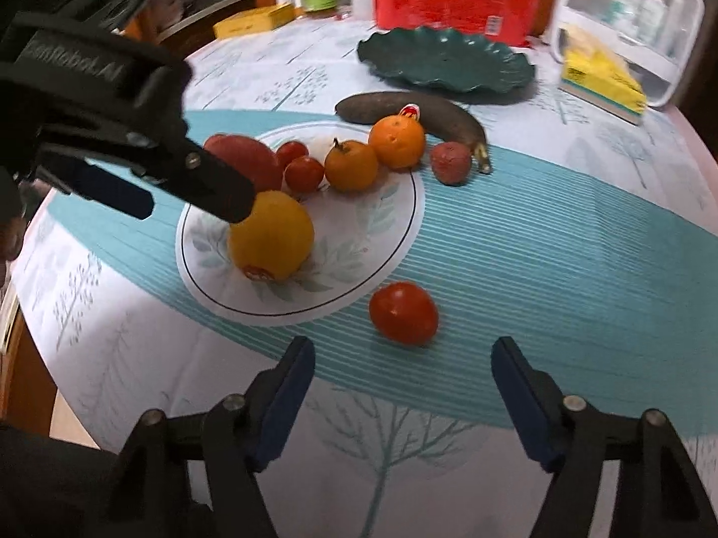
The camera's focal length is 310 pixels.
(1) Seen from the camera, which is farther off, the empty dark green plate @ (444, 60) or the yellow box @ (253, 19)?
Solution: the yellow box
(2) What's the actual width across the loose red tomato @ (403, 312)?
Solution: about 35 mm
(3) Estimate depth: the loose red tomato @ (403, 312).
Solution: about 150 mm
